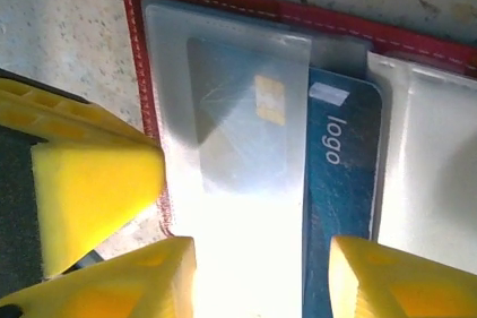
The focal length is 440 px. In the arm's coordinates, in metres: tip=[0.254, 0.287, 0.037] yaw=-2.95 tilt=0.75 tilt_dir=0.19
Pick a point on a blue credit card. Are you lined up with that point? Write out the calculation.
Blue credit card: pixel (344, 192)
Going straight down, the gripper lands at: (315, 213)
Gap right in the picture ~ 0.006 m
Gap up in the picture ~ 0.010 m
Picture right, in the arm's axes = (cos(yaw), sin(yaw)) = (cos(-2.95), sin(-2.95)) = (-0.982, -0.190)
Picture up, in the arm's axes = (-sin(yaw), cos(yaw)) = (0.190, -0.982)
Move = gap right * picture right + gap up * picture up = 0.006 * (-0.982, -0.190) + 0.010 * (0.190, -0.982) = (-0.004, -0.011) m
New position = tip + move = (0.254, 0.287) + (-0.004, -0.011) = (0.250, 0.276) m
Length of the move = sqrt((-0.004)**2 + (-0.011)**2) = 0.012 m
Lined up (within 0.02 m)? 0.012 < 0.02, so yes
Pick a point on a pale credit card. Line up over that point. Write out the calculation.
Pale credit card: pixel (243, 117)
Going straight down, the gripper lands at: (315, 213)
Gap right in the picture ~ -0.023 m
Gap up in the picture ~ 0.018 m
Picture right, in the arm's axes = (cos(yaw), sin(yaw)) = (cos(-2.95), sin(-2.95)) = (-0.982, -0.190)
Picture up, in the arm's axes = (-sin(yaw), cos(yaw)) = (0.190, -0.982)
Move = gap right * picture right + gap up * picture up = -0.023 * (-0.982, -0.190) + 0.018 * (0.190, -0.982) = (0.026, -0.013) m
New position = tip + move = (0.254, 0.287) + (0.026, -0.013) = (0.280, 0.274) m
Length of the move = sqrt(0.026**2 + (-0.013)**2) = 0.029 m
Lined up before the move (within 0.02 m)? 0.029 >= 0.02, so no
